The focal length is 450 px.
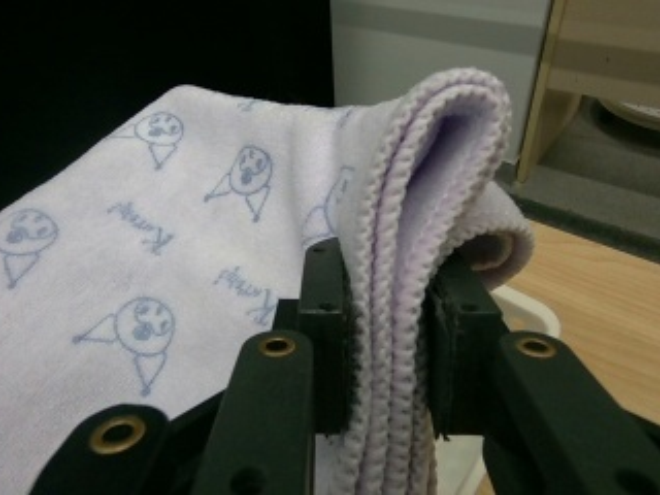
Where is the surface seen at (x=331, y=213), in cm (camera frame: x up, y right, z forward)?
(0.9, 0.0, 12.1)

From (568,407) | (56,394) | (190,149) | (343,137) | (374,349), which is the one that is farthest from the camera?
(190,149)

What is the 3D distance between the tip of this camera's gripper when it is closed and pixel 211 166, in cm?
7.4

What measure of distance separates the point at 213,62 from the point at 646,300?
1.003 m

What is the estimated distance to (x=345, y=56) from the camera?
1.484 meters

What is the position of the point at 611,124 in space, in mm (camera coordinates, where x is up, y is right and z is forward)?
(459, 1053, 1641)

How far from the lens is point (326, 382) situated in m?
0.076

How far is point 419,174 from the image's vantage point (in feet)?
0.291

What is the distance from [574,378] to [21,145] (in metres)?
0.989

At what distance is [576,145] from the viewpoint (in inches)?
61.51

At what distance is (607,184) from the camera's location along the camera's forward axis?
1377 millimetres

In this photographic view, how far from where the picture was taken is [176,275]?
0.412 feet

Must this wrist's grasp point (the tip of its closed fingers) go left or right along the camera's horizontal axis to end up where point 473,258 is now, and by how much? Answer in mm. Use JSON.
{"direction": "right", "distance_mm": 24}

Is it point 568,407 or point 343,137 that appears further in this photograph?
point 343,137

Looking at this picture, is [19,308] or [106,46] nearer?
[19,308]

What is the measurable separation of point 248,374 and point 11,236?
0.346ft

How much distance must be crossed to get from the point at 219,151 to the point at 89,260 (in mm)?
55

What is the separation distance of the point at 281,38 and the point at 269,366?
124.2 centimetres

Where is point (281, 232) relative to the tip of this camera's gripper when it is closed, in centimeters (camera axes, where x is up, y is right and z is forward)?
(1.1, -2.5, 1.6)

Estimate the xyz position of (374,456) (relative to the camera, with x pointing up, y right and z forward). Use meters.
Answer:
(-0.037, 0.008, 0.078)

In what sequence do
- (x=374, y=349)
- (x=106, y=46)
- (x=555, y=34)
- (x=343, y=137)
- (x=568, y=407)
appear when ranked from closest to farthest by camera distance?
1. (x=568, y=407)
2. (x=374, y=349)
3. (x=343, y=137)
4. (x=106, y=46)
5. (x=555, y=34)

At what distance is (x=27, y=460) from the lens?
0.097 m

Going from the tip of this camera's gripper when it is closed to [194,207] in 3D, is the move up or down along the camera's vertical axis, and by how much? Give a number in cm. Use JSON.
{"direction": "up", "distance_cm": 1.9}

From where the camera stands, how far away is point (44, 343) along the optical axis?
10.9cm

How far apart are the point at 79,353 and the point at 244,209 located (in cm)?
5.8

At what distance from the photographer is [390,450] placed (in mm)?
80

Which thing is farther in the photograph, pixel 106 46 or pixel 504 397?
pixel 106 46
